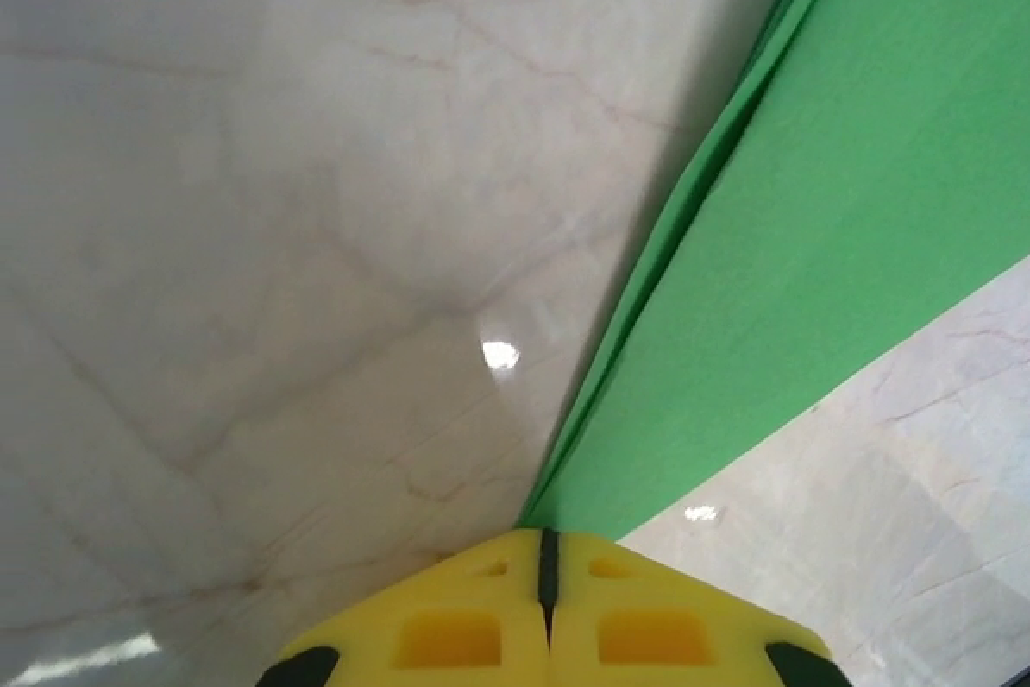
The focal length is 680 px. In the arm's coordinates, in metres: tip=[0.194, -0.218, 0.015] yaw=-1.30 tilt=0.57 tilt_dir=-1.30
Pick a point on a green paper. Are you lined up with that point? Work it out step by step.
Green paper: pixel (829, 226)
Spot straight below the gripper: (537, 558)
Error right in the image ≈ 0.049 m
Error up in the image ≈ 0.040 m
Image right, in the arm's axes = (cos(yaw), sin(yaw)) = (cos(-1.30), sin(-1.30)) = (0.267, -0.964)
Image up, in the arm's axes = (-sin(yaw), cos(yaw)) = (0.964, 0.267)
Move = error right * image right + error up * image up = 0.049 * (0.267, -0.964) + 0.040 * (0.964, 0.267) = (0.052, -0.037) m
New position = tip + move = (0.194, -0.218) + (0.052, -0.037) = (0.246, -0.255) m
Distance to move = sqrt(0.052^2 + (-0.037)^2) = 0.064 m
Lined up (within 0.02 m)? 0.064 >= 0.02, so no
